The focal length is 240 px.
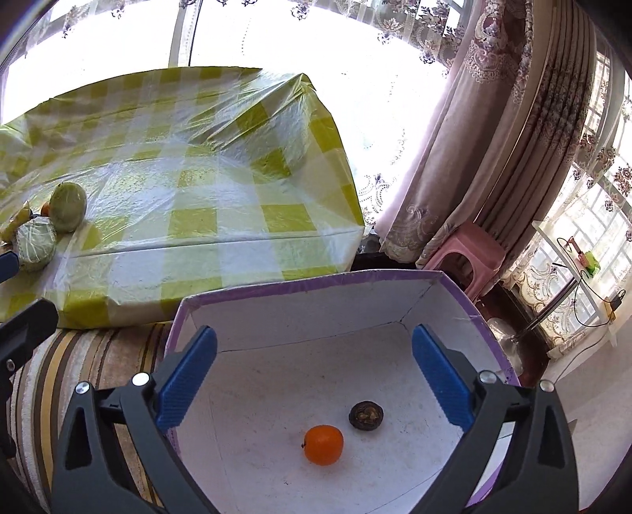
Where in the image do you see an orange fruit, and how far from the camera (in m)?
(322,444), 0.180 m

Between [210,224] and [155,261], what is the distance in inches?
3.02

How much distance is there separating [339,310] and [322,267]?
0.07 metres

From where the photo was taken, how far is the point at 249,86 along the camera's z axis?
1.440 feet

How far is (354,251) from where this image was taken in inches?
10.78

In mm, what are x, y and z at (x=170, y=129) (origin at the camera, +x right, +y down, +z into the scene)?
(-326, -296, 419)

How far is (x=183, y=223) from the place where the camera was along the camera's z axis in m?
0.24

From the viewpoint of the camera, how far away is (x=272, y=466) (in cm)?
18.1

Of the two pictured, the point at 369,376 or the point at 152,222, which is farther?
the point at 369,376

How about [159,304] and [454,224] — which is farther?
[454,224]

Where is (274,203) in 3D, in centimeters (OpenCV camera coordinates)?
(-5.2, -7.5, 31.0)

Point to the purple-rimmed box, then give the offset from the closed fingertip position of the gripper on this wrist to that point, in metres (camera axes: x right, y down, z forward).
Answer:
[300, 286], offset (-0.014, -0.013, 0.093)

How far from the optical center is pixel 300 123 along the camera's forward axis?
32.6 centimetres

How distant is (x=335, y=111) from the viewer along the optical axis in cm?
73.9

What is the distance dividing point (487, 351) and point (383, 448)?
0.17 metres

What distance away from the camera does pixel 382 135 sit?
864mm

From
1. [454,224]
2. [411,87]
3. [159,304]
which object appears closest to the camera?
[159,304]

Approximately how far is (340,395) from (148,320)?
0.22 m

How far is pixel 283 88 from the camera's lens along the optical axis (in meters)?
0.34
